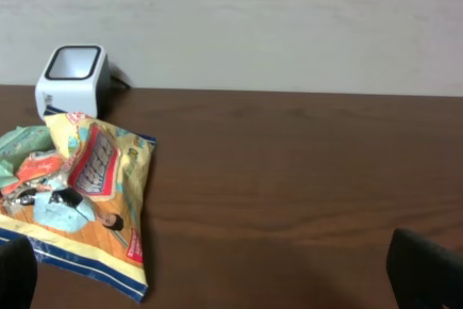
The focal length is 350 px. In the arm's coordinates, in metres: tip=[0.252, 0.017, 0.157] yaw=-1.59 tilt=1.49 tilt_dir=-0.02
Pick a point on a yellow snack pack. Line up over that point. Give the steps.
Yellow snack pack: at (77, 222)
Spot straight below the gripper: below the image
Gap right in the image ≈ -0.095 m
Gap up in the image ≈ 0.124 m
Image right, in the arm's axes = (cos(yaw), sin(yaw)) = (cos(-1.59), sin(-1.59)) = (-0.019, -1.000)
Image up, in the arm's axes = (-sin(yaw), cos(yaw)) = (1.000, -0.019)
Move = gap right × image right + gap up × image up = -0.095 × (-0.019, -1.000) + 0.124 × (1.000, -0.019) = (0.126, 0.093) m
New position = tip + move = (0.252, 0.017) + (0.126, 0.093) = (0.378, 0.110) m
Distance to move = √(0.126² + 0.093²) = 0.157 m
Lined up before moving (within 0.02 m)? 0.157 ≥ 0.02, so no
